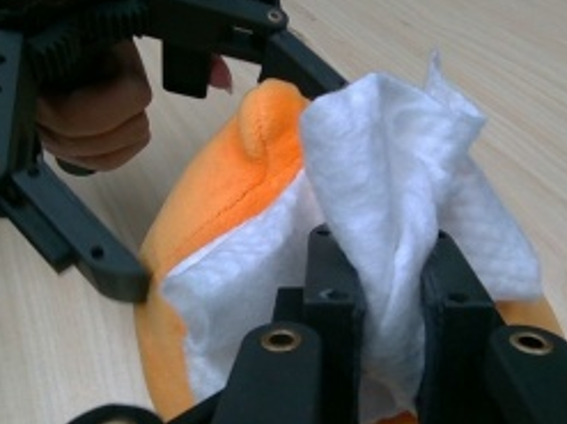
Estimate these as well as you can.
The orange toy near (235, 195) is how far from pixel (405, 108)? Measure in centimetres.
4.2 cm.
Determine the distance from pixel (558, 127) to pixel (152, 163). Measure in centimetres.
25.0 cm.
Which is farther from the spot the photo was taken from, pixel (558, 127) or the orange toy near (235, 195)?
Pixel (558, 127).
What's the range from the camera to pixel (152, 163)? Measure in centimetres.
31.4 cm.
